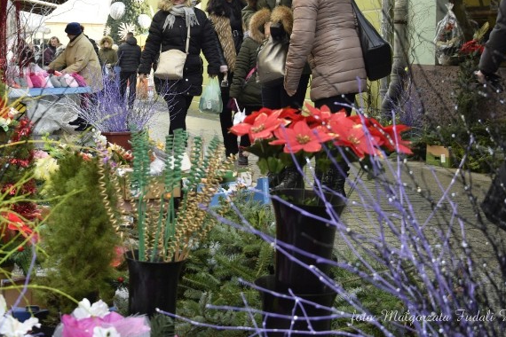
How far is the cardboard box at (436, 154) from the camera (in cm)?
815.6
